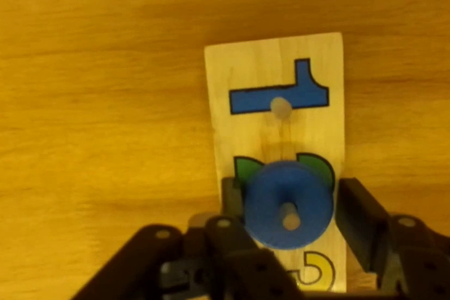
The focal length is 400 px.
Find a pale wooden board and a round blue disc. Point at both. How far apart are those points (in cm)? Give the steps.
Pale wooden board: pixel (245, 64), depth ~ 16.0 cm
Round blue disc: pixel (284, 184), depth ~ 16.0 cm
Gap in the image plane ~ 5.1 cm
Depth gap = 16.0 - 16.0 = 0.0 cm
Straight-line distance = sqrt(gap in the image plane**2 + depth gap**2) = sqrt(5.1**2 + 0.0**2) = 5.1 cm
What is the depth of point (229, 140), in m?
0.169
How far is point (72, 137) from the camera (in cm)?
17.6
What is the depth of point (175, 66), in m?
0.166
